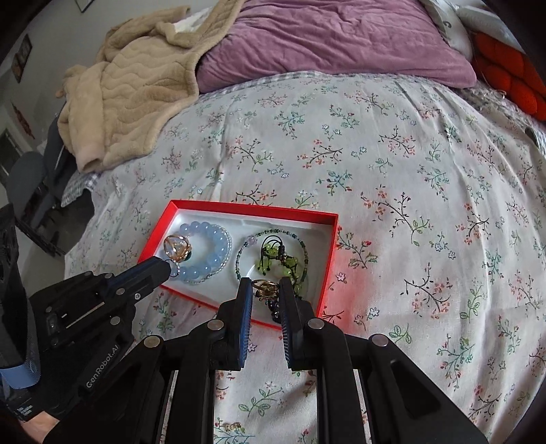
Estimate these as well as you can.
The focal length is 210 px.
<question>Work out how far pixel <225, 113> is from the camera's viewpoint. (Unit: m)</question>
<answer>approximately 0.336m</answer>
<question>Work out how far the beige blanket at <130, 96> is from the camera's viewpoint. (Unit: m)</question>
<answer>approximately 0.473m</answer>
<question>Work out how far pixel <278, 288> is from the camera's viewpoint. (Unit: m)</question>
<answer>approximately 0.126m</answer>
